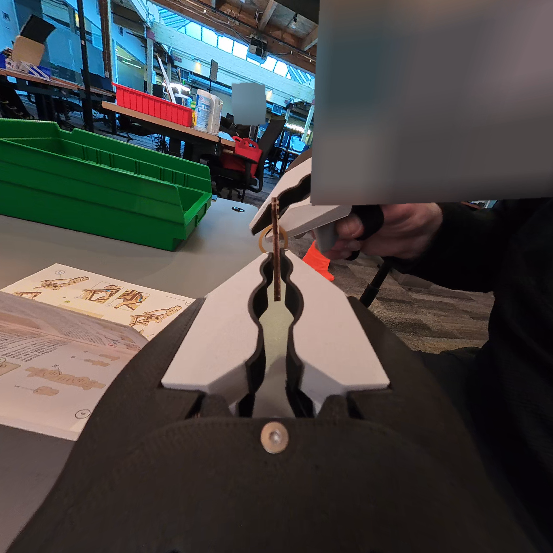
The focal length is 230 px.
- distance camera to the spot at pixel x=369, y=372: 7 cm.
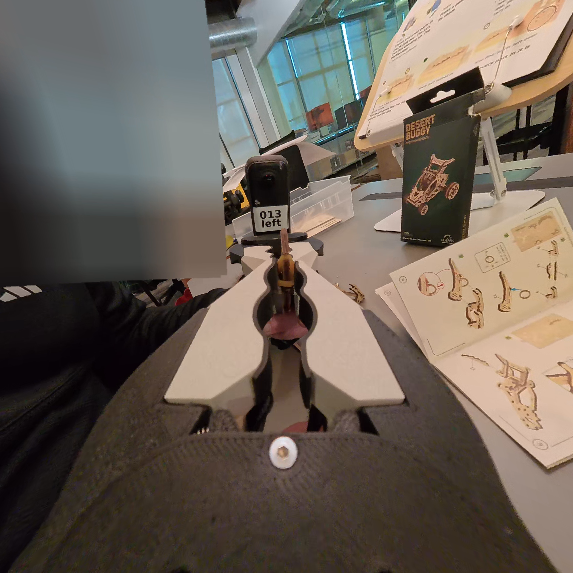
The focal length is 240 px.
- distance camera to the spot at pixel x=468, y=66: 32 cm.
